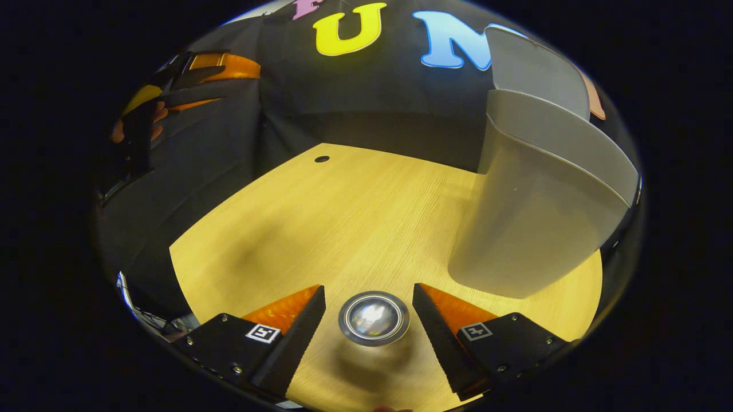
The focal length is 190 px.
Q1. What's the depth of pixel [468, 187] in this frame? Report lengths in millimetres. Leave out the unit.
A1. 423

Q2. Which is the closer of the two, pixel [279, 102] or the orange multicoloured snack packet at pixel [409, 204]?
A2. Not in the image

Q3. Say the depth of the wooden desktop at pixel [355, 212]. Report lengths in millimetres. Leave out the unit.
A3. 385

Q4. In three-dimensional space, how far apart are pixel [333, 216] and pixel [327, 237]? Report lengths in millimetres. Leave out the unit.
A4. 62

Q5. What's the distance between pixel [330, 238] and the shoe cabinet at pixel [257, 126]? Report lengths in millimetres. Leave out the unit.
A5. Shoe cabinet not found

